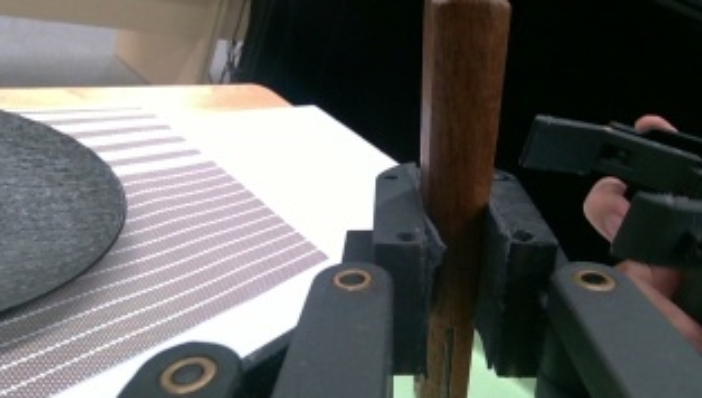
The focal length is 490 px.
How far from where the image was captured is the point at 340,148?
0.594 m

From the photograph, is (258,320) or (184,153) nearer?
(258,320)

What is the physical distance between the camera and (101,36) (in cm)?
240.1

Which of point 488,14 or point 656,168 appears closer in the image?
point 488,14

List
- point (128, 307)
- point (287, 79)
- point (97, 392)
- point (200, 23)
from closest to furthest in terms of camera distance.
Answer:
point (97, 392) → point (128, 307) → point (287, 79) → point (200, 23)

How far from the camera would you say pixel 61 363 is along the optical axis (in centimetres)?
25.2

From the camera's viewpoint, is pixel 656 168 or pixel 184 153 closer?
pixel 656 168

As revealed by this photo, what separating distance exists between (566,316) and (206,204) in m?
0.370

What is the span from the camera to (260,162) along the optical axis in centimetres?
49.6

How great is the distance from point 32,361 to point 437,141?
9.91 inches

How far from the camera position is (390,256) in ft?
0.255

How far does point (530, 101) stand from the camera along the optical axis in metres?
1.130

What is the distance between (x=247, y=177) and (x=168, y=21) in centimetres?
155.1

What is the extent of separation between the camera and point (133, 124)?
46.9 centimetres

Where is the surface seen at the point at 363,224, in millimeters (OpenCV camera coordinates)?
(13, 25, 469)

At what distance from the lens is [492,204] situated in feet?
0.280

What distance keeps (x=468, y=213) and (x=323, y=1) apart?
1.427 m

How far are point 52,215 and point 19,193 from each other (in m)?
0.030

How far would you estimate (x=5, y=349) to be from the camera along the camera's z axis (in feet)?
0.814

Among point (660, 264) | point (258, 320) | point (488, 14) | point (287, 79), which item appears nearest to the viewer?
point (488, 14)

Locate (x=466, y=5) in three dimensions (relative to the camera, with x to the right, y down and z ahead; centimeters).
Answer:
(1.8, -2.9, 7.2)

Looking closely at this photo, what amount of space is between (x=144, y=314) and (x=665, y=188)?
0.951ft

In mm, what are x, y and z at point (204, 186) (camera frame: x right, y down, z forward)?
(-123, -10, 426)
